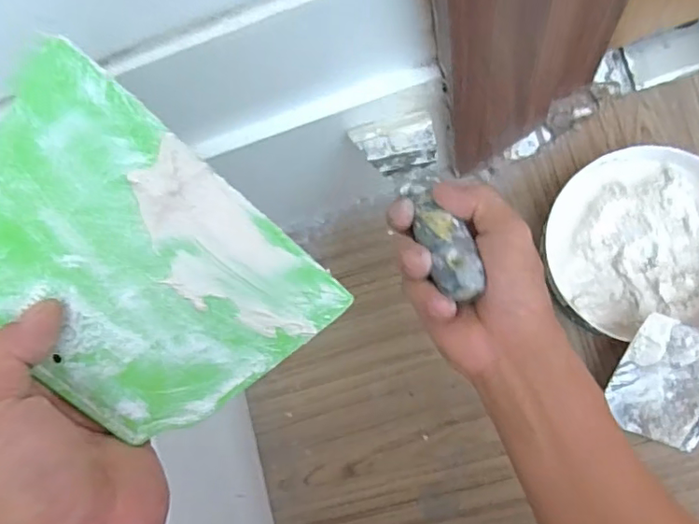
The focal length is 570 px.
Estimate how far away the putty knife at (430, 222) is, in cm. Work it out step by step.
Edge pixels: (378, 121), (479, 297)
Real size across the line of sight ≈ 13.4 cm
Apparent size = √((479 − 378)² + (297 − 121)²) = 203 px
Distance = focal length × real size / apparent size = 570 × 13.4 / 203 = 37.6 cm
